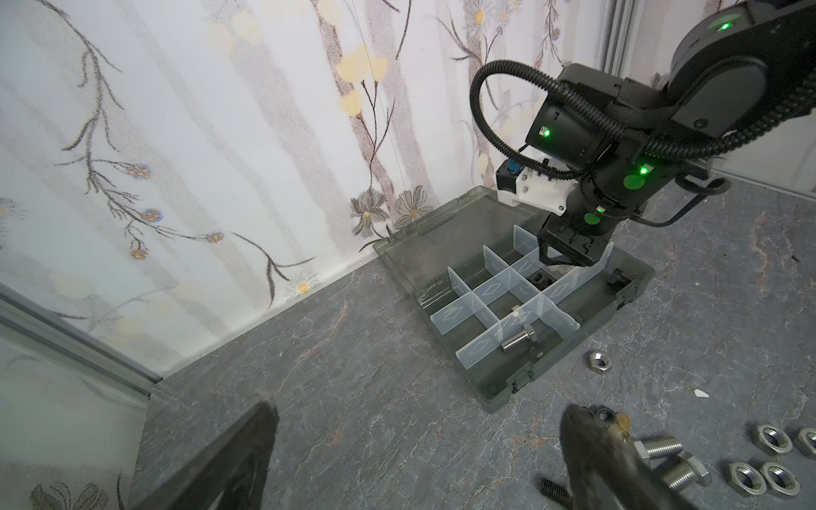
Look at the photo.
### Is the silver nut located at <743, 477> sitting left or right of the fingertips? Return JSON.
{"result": "right"}

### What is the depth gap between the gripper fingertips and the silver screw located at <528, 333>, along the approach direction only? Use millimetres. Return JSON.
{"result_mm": 246}

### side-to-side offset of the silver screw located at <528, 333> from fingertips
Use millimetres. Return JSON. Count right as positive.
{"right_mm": 160}

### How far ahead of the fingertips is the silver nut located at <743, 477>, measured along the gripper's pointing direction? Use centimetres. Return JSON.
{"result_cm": 9.0}

